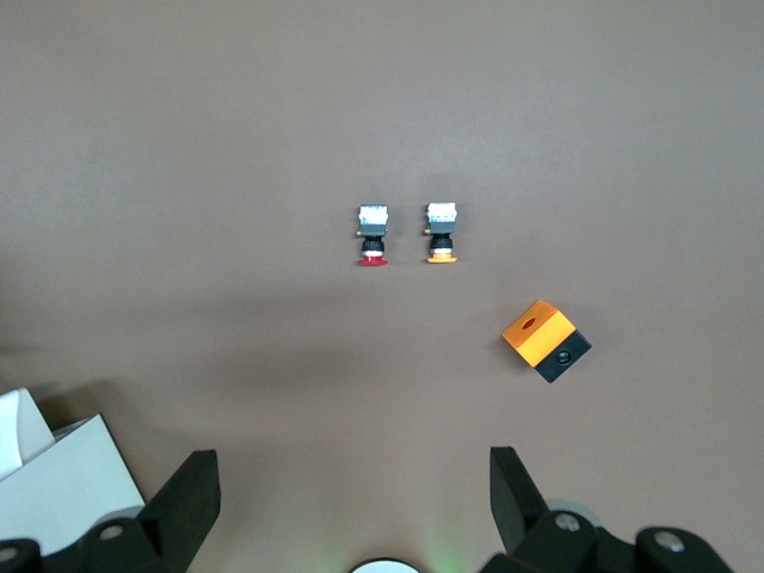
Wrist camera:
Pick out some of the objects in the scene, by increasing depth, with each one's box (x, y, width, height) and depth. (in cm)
- orange and black box: [503, 300, 88, 82], 56.8 cm
- yellow push button switch: [503, 300, 72, 68], 56.9 cm
- white box: [0, 401, 144, 154], 57.7 cm

